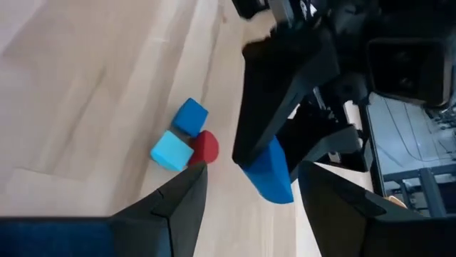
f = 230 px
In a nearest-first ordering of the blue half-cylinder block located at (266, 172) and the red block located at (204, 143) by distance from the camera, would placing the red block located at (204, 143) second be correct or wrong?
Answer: Correct
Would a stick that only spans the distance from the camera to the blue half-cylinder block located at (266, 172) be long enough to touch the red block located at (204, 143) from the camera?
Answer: No
